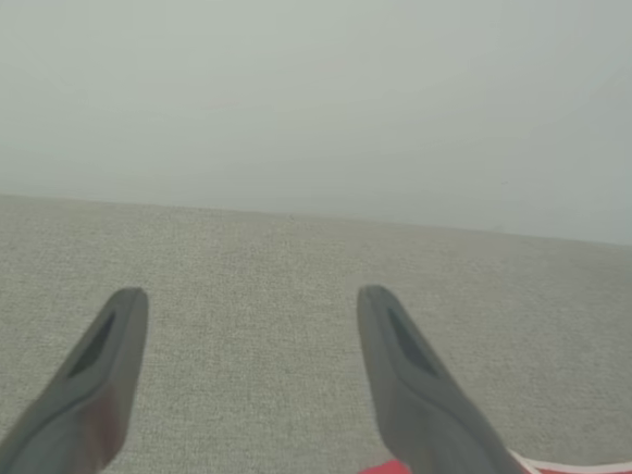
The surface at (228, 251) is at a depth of 40.8 cm.
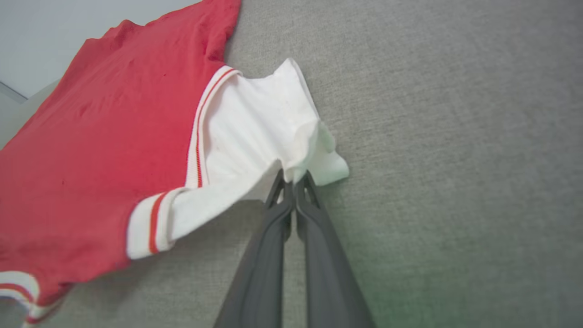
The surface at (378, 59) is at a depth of 14.6 cm.
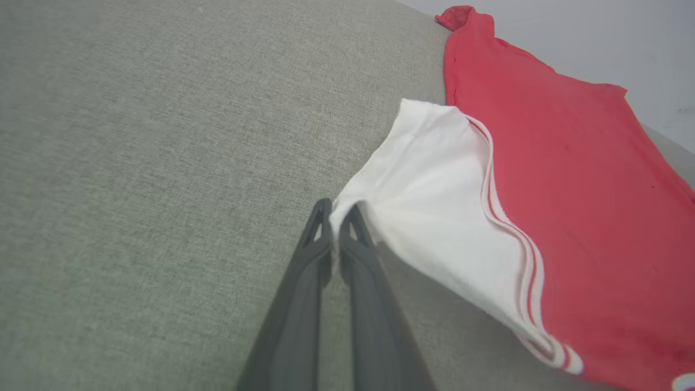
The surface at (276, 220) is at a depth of 13.8 cm.
